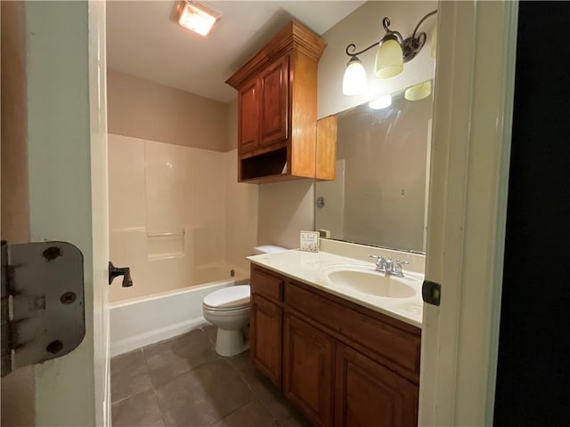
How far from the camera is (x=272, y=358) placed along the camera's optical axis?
1361 mm

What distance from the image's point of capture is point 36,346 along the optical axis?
21cm

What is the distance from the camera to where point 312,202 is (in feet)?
6.00

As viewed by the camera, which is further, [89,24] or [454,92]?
[454,92]

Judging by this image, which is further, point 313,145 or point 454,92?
point 313,145

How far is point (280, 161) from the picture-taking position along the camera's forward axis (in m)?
2.06

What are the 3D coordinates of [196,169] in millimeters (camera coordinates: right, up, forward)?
(-1007, 501, 2729)

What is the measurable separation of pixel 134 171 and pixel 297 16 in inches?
76.5

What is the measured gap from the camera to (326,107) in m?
1.67

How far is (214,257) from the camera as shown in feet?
9.49

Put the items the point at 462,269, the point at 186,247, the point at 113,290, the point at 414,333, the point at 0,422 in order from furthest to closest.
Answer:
1. the point at 186,247
2. the point at 113,290
3. the point at 414,333
4. the point at 462,269
5. the point at 0,422

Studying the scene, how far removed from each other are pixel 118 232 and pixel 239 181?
1267 mm

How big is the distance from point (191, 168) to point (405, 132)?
2.20 meters

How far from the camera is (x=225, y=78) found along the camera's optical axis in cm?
231

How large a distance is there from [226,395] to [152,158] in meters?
2.17

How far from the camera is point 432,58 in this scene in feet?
3.77

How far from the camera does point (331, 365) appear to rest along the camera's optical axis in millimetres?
1037

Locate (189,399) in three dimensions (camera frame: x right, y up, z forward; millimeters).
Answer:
(-544, -1059, 1363)

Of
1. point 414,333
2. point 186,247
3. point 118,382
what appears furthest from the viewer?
point 186,247

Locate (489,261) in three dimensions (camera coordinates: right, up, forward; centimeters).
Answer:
(45, -10, 52)

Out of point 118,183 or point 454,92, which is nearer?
point 454,92

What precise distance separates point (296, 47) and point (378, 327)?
1.67m

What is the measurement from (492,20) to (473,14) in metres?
0.05
